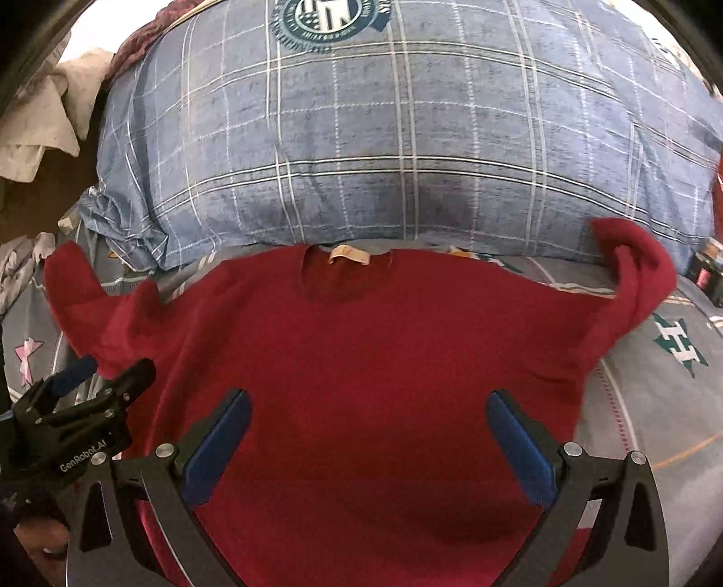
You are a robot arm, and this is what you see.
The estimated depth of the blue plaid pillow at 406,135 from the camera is 263 millimetres.
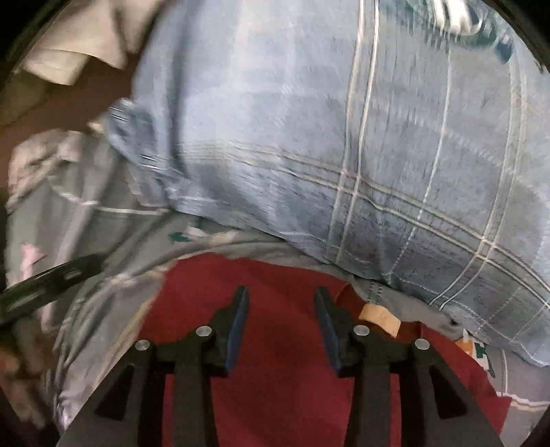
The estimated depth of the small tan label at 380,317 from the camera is 173 millimetres.
